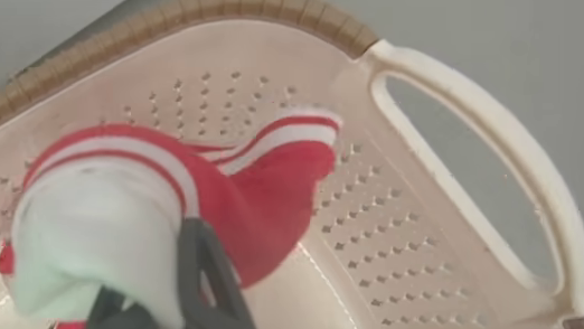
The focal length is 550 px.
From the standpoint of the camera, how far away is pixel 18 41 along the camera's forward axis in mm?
277

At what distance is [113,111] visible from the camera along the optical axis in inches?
8.96

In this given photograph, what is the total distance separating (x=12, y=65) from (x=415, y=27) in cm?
25.9

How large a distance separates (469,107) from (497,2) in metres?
0.249

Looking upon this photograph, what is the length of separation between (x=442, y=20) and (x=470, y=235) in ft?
0.712

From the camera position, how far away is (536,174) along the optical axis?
187mm

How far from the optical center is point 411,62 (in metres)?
0.205

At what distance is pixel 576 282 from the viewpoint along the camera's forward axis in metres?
0.194

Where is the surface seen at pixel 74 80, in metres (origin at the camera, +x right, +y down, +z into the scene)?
(-0.082, -0.032, 0.200)

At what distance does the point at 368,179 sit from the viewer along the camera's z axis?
26.0 cm

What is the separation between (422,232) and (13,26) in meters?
0.218

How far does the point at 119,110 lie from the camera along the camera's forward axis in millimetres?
230

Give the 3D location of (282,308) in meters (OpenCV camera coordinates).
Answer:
(-0.007, 0.086, 0.330)

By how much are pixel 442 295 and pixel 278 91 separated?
4.54 inches

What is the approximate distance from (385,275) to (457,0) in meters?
0.213

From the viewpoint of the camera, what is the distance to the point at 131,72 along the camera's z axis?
0.214 meters

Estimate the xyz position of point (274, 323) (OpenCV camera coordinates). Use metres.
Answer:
(-0.011, 0.095, 0.326)

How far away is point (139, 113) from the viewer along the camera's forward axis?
0.238 m
